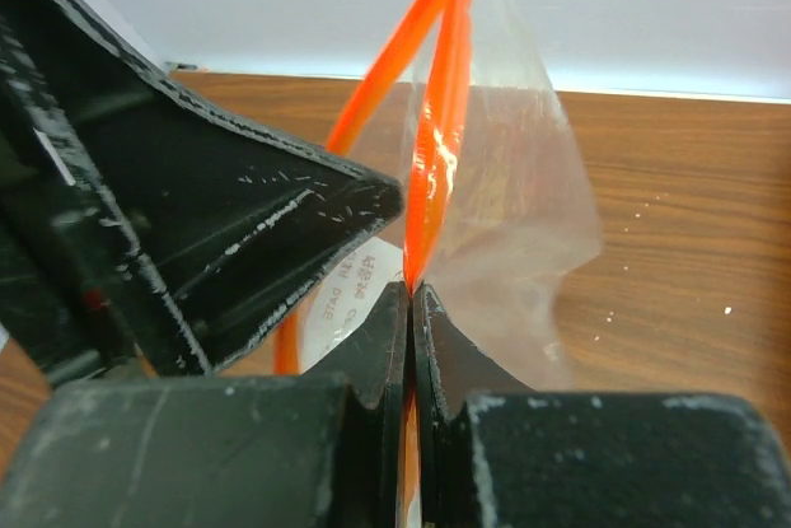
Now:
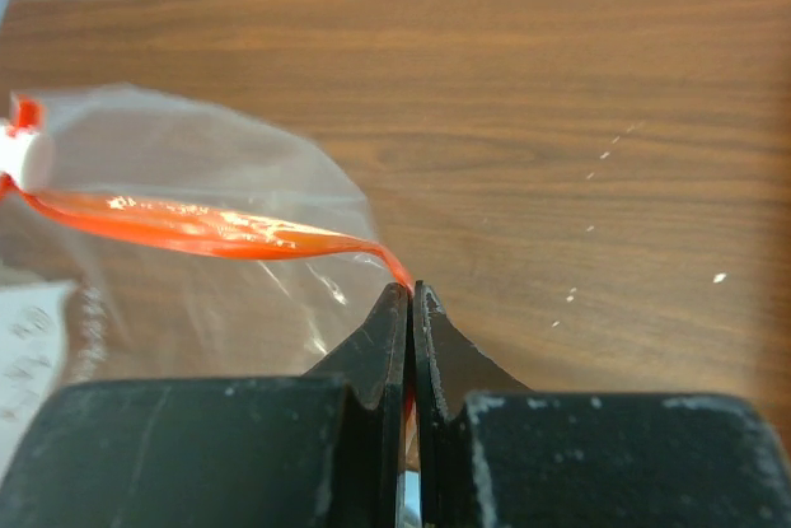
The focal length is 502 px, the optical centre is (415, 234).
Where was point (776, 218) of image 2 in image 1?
[772, 269]
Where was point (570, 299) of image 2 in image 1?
[609, 320]
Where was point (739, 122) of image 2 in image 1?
[742, 198]
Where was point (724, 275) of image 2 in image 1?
[731, 308]
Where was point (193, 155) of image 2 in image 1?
hidden
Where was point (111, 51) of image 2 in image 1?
[247, 113]
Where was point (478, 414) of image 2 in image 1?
on the gripper
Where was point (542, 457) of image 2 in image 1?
on the gripper
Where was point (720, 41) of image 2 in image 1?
[726, 141]
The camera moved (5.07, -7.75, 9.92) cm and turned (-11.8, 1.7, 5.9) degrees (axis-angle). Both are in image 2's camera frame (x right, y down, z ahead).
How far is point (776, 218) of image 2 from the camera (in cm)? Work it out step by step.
Same point in image 1: (772, 269)
Lens distortion: small
Without the rotation = (772, 269) rotated by (11.8, -1.7, -5.9) degrees = (751, 130)
Disparity in y = 130 - 218 = -88 px
Pixels from centre = 130 - 234 = -104 px
Depth = (focal length * move down - pixels from centre * move ahead) / disparity = (502 * (-7.75) - (-104) * 9.92) / (-88) = (-3890.5 - (-1031.68)) / (-88) = -2858.82 / (-88) = 32.5 cm
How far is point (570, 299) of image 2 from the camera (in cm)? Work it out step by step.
Same point in image 1: (609, 320)
Lens distortion: small
Without the rotation = (609, 320) rotated by (11.8, -1.7, -5.9) degrees = (593, 196)
Disparity in y = 196 - 299 = -103 px
Pixels from centre = 196 - 234 = -38 px
Depth = (focal length * move down - pixels from centre * move ahead) / disparity = (502 * (-7.75) - (-38) * 9.92) / (-103) = (-3890.5 - (-376.96)) / (-103) = -3513.54 / (-103) = 34.1 cm
